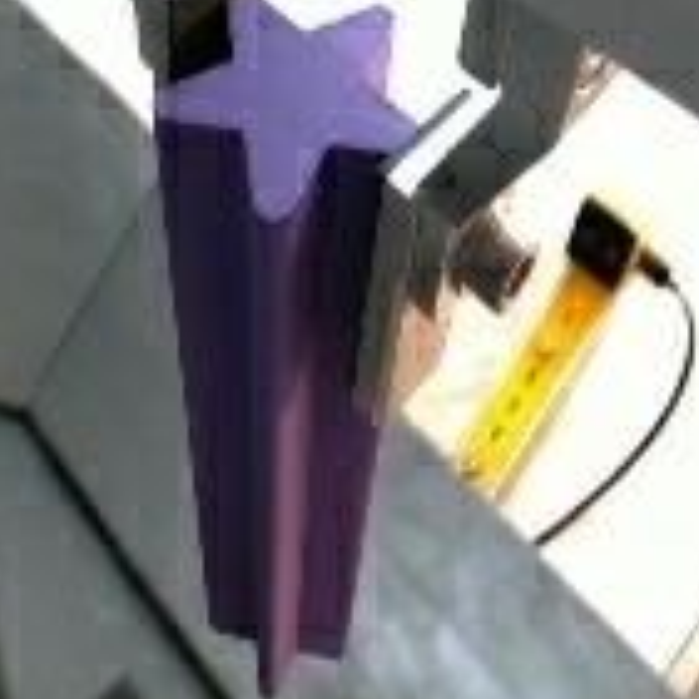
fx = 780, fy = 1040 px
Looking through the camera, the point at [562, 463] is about 59.3 centimetres away.
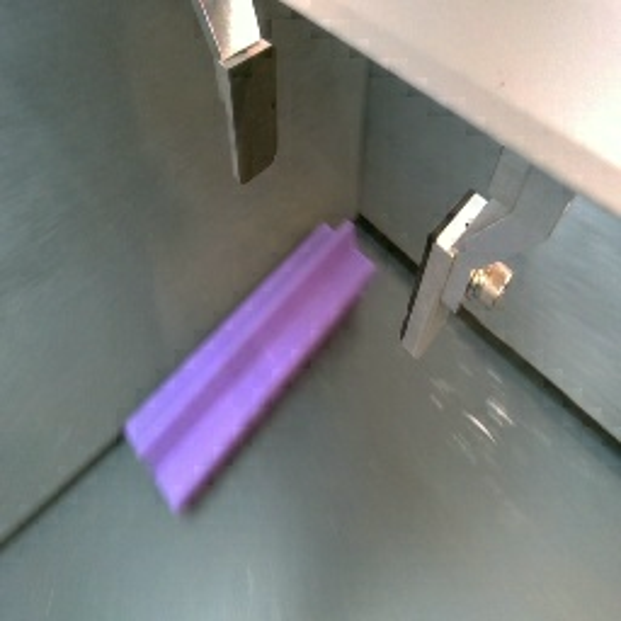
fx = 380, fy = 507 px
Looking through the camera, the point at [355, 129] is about 27.5 centimetres away.
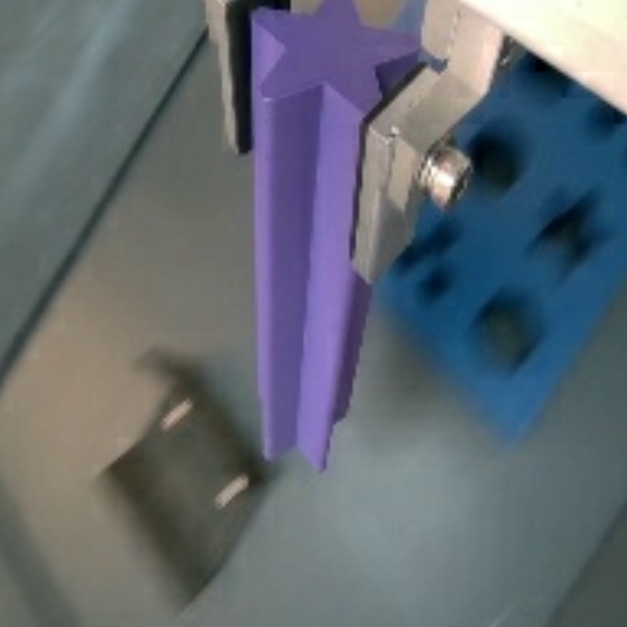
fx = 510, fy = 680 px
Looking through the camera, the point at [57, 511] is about 50.8 centimetres away.
